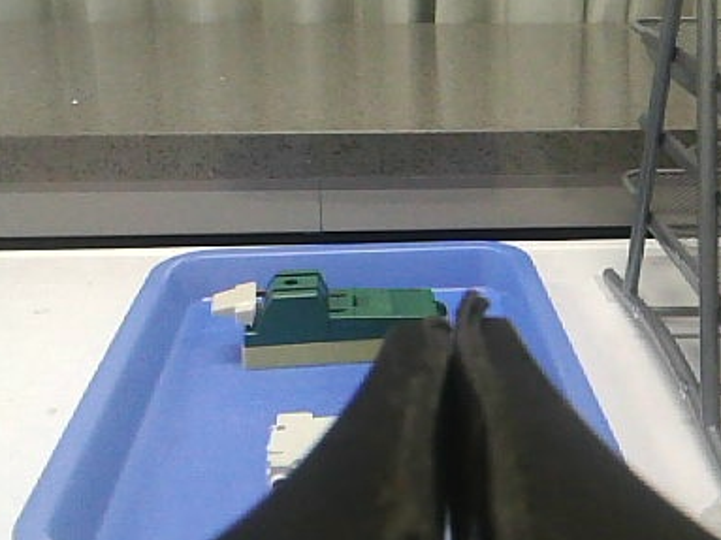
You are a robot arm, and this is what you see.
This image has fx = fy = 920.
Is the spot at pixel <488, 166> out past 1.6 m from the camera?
No
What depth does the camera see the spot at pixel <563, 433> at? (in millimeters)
89 mm
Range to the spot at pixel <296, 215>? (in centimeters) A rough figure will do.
77 cm
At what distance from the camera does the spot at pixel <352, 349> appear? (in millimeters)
568 mm
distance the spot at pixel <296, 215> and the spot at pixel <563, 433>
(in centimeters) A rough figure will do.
68 cm
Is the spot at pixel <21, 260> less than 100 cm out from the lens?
Yes
